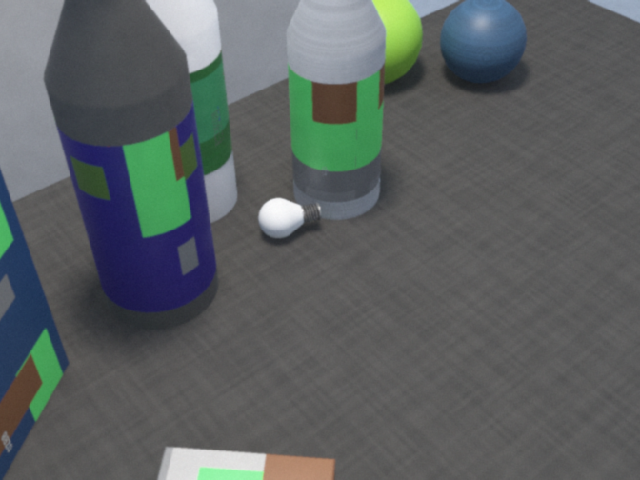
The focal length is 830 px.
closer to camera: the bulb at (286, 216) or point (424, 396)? Point (424, 396) is in front.
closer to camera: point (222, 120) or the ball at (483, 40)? Point (222, 120) is in front.
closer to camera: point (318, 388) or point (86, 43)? Point (86, 43) is in front.
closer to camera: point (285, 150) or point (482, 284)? Point (482, 284) is in front.
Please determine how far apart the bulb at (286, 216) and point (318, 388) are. Estimated: 12.1 cm.
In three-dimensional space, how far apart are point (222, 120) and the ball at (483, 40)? Somewhere around 22.4 cm.
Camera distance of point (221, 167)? 52.9 cm from the camera.
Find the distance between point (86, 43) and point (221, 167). 17.1 cm or so.
